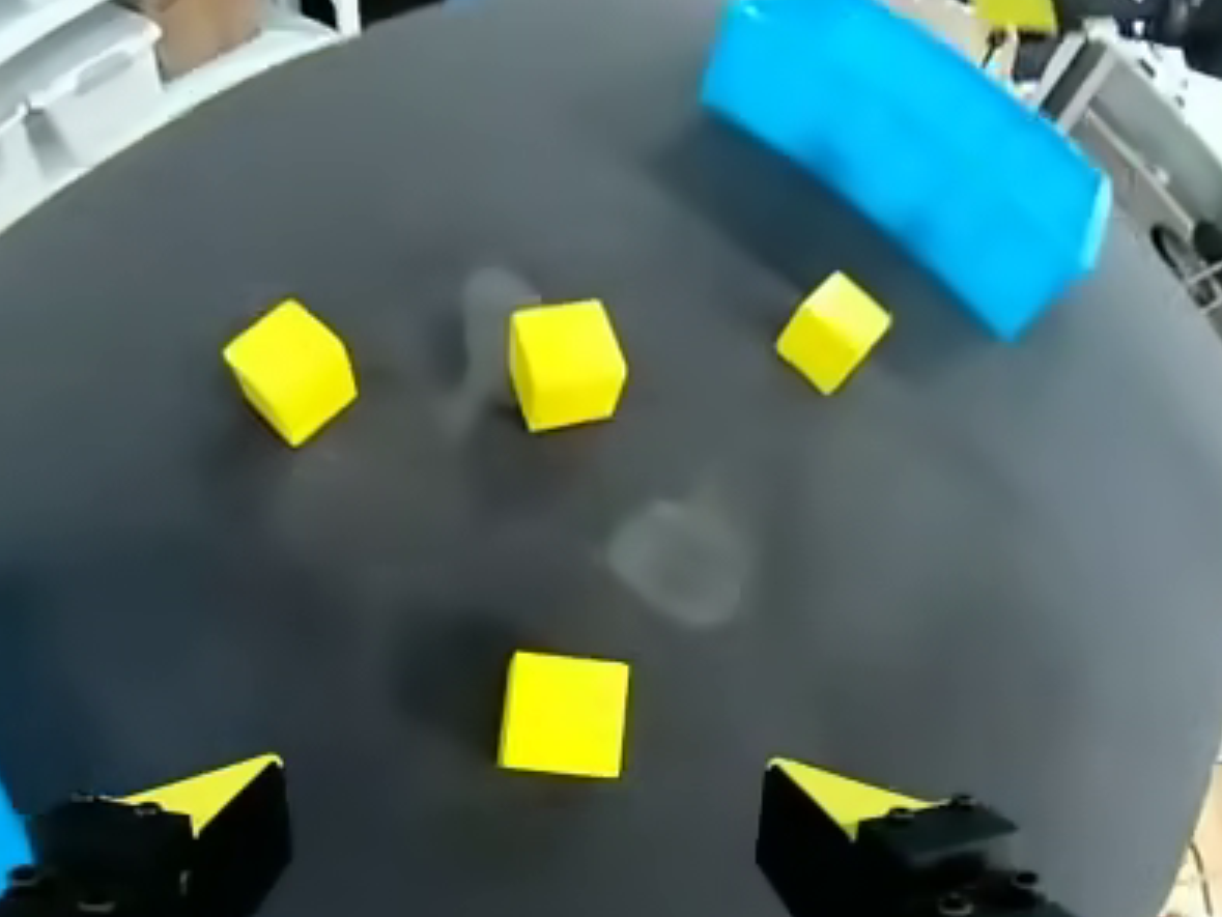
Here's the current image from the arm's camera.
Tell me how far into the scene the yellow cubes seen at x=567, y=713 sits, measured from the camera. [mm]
That's 160 millimetres.
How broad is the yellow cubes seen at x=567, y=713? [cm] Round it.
Looks like 3 centimetres.
